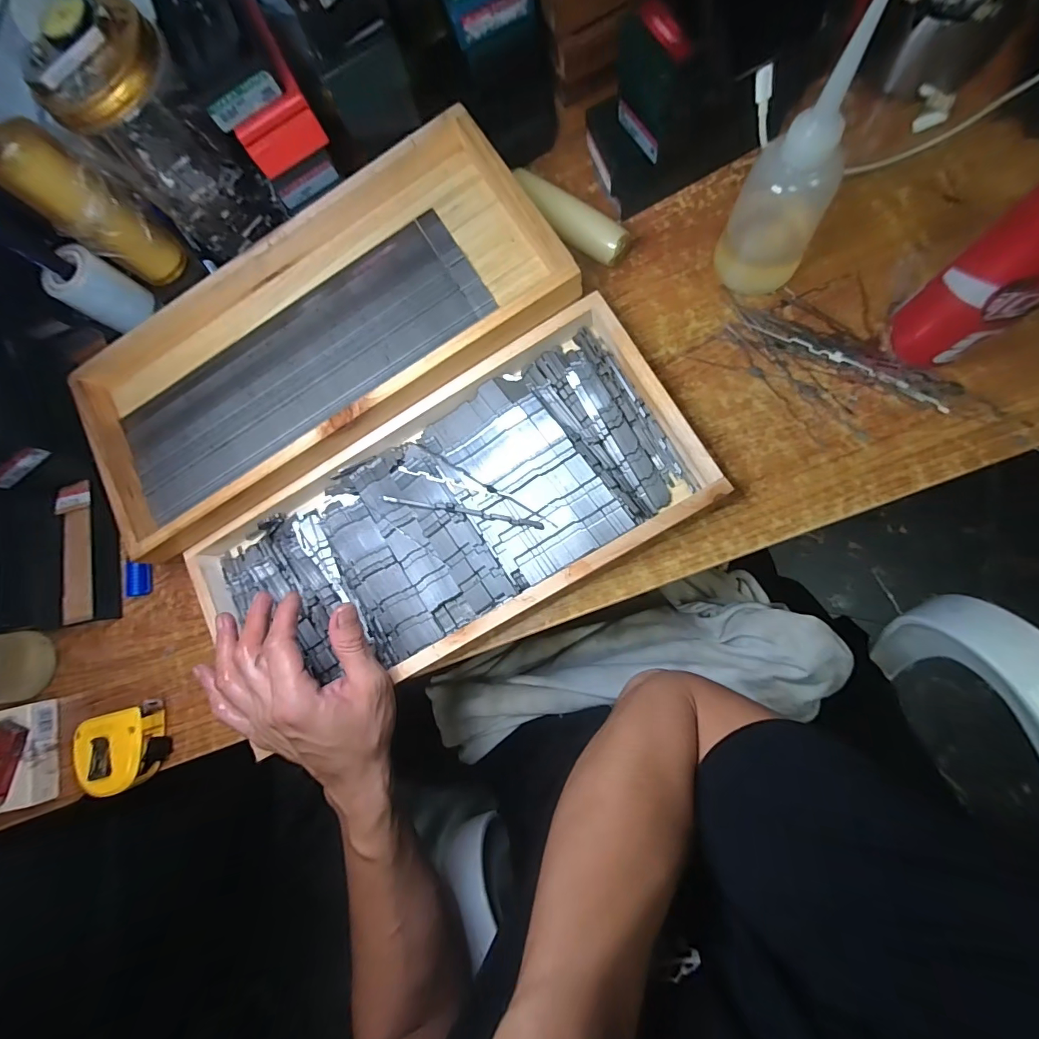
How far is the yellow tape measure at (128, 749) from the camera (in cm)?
39.2
